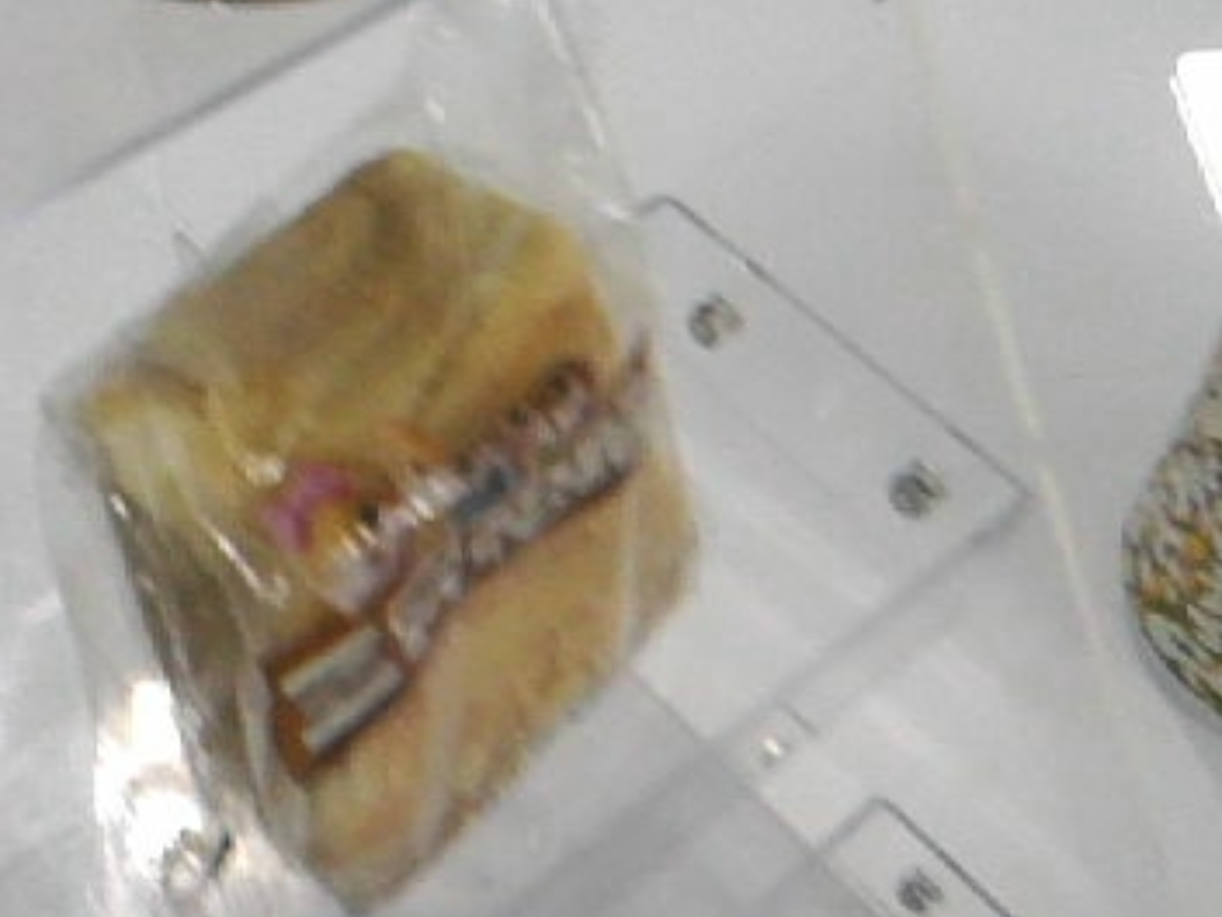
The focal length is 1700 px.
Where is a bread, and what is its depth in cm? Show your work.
Location: (394, 571)
Edges: (180, 685), (602, 308)
Size in pixels = √((602 - 180)² + (685 - 308)²) = 566 px
True size ≈ 6.4 cm
Distance = focal length · true size / size in pixels = 1700 · 6.4 / 566 = 19.2 cm
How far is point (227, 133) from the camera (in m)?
0.47
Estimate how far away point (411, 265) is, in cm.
19.6
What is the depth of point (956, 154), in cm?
47.6
